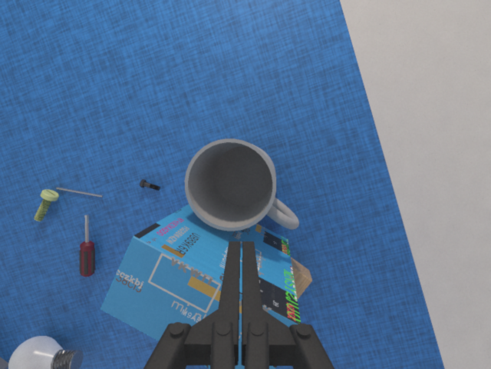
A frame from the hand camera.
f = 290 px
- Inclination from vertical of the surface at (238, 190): 90°
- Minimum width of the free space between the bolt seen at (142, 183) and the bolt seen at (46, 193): 111mm
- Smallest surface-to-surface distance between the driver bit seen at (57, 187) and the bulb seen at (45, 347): 196mm
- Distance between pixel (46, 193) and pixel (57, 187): 15mm
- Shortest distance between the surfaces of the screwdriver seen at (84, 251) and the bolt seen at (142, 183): 78mm
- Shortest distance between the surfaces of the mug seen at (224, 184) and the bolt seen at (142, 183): 67mm
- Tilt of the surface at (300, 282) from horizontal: 0°
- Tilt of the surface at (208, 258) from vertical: 0°
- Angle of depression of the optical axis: 82°
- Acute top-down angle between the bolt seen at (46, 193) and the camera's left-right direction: 59°
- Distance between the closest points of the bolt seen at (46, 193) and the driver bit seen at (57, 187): 4mm
